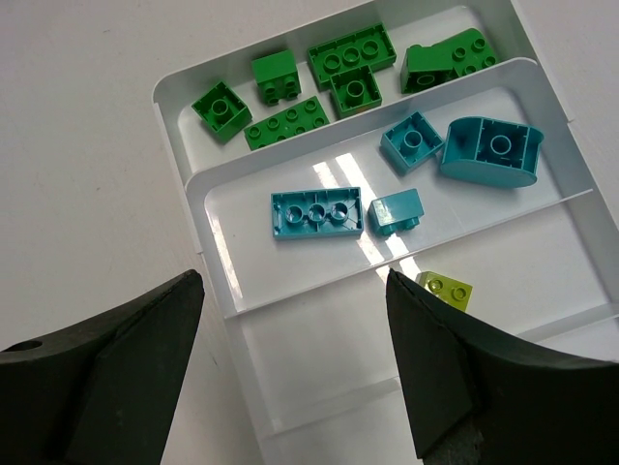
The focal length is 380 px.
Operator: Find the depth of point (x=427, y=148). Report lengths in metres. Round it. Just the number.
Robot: 0.28
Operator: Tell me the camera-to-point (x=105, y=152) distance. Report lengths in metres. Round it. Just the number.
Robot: 0.32
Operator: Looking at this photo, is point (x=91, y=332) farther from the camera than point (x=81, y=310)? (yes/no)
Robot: no
